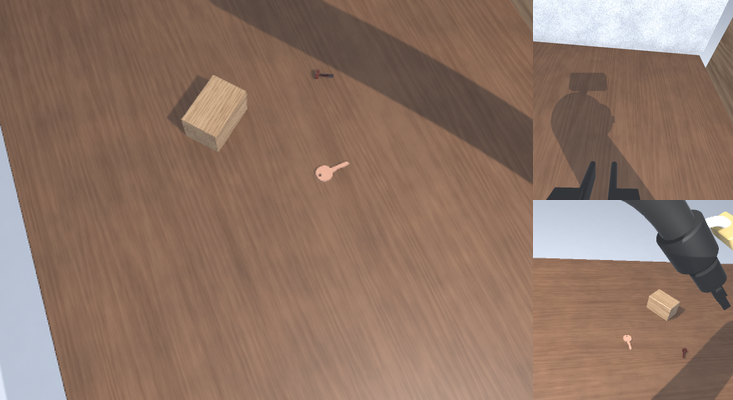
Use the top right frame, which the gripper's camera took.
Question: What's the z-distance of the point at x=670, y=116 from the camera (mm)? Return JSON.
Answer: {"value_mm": 416}

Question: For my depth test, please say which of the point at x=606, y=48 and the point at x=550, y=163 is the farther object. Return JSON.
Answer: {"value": "point at x=606, y=48"}

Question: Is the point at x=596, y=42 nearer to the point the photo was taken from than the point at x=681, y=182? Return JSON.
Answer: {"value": false}

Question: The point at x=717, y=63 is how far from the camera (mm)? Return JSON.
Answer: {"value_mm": 599}

